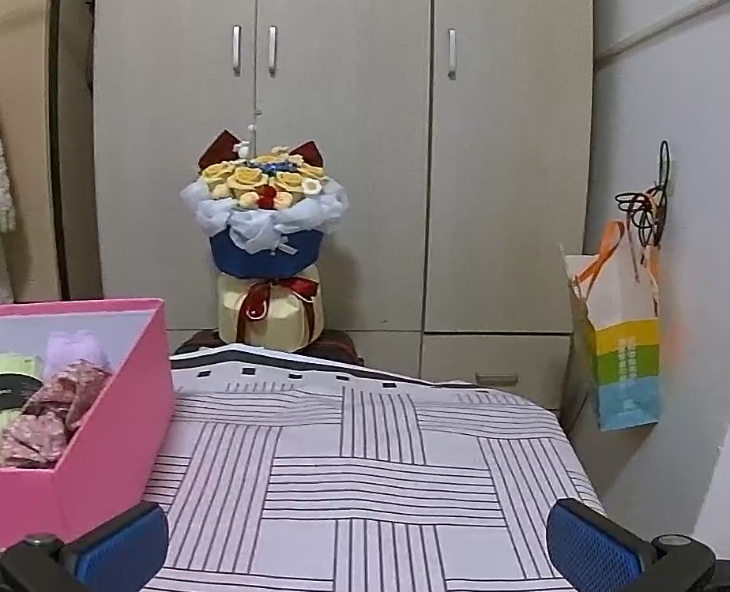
What's the depth to the flower bouquet at x=265, y=237?
[a] 927 millimeters
[b] 512 millimeters
-> [a]
i need the depth for the surface at x=649, y=91
[a] 574 millimeters
[b] 936 millimeters
[c] 352 millimeters
-> [b]
Need the farther of the striped table cover at x=364, y=514 and the pink box at x=48, y=498 from the camera.
[a] the striped table cover
[b] the pink box
-> [a]
So how far away from us is the surface at x=594, y=438 in this picture?
[a] 1143 millimeters
[b] 684 millimeters
-> [a]
Quick one: depth of the surface at x=24, y=211?
[a] 2753 millimeters
[b] 5985 millimeters
[c] 1267 millimeters
[d] 583 millimeters
-> [c]
